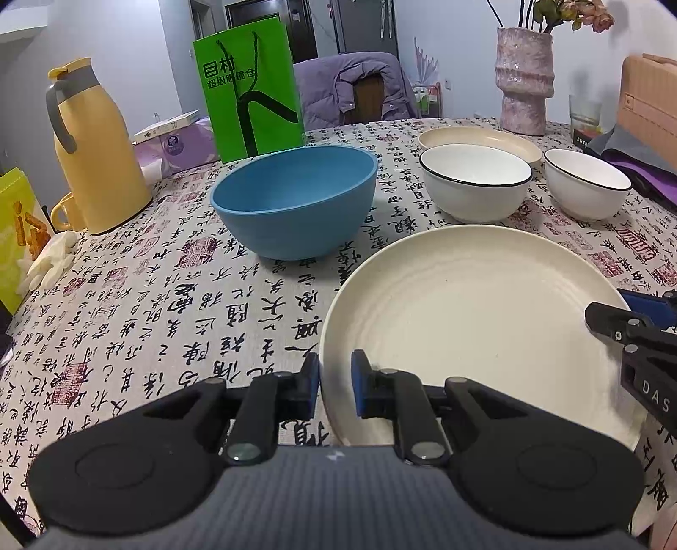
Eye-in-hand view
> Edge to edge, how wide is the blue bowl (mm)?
125
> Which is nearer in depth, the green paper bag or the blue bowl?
blue bowl
